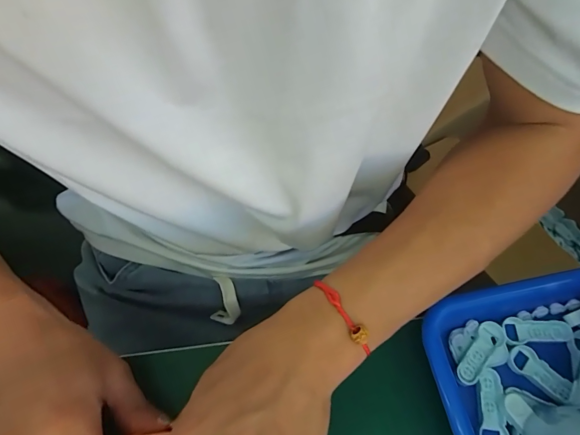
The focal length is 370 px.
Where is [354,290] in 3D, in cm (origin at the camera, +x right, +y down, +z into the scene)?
(3.6, 4.0, 20.1)

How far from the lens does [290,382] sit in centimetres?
18.8

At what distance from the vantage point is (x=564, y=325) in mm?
258

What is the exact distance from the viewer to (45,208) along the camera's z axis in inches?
25.85

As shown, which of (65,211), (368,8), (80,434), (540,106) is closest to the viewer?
(368,8)

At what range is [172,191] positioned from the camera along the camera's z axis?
0.230 meters

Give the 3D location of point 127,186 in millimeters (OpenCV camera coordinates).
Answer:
(-97, -18, 233)

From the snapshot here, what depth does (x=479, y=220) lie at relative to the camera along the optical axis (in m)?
0.198

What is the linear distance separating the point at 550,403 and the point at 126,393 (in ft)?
0.908

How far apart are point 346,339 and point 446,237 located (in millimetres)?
78

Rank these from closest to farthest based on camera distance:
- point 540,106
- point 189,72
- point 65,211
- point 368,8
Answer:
point 368,8 → point 189,72 → point 540,106 → point 65,211

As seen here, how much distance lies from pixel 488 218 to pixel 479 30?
0.317 feet

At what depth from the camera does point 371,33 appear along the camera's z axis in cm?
13.6

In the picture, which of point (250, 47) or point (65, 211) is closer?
point (250, 47)

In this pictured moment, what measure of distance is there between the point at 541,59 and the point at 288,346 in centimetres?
18.5

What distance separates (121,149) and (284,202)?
0.295 ft

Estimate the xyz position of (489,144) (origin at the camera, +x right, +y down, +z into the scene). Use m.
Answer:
(0.112, -0.041, 0.200)

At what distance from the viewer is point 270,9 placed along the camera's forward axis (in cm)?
13.5

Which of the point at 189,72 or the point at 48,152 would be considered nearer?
the point at 189,72

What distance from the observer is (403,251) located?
19.9cm

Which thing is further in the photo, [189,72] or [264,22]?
[189,72]

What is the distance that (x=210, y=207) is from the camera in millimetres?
245

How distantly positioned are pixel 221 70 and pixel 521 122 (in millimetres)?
160
